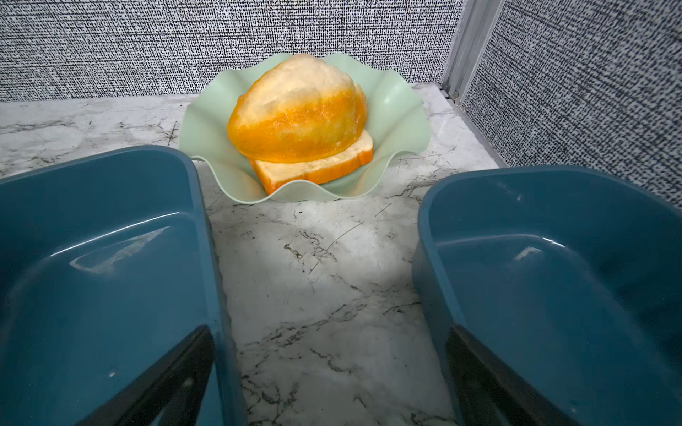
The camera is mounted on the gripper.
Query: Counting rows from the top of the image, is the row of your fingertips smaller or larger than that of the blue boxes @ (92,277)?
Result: larger
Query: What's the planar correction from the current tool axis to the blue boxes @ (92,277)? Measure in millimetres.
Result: 187 millimetres left; 39 millimetres down
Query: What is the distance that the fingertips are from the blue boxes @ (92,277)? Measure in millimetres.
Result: 206 millimetres
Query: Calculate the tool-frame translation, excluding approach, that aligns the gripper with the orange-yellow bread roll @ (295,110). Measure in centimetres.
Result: 3 centimetres left; 7 centimetres up
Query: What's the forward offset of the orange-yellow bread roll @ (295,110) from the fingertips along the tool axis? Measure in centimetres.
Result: 14 centimetres
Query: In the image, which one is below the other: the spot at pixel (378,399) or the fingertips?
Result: the spot at pixel (378,399)
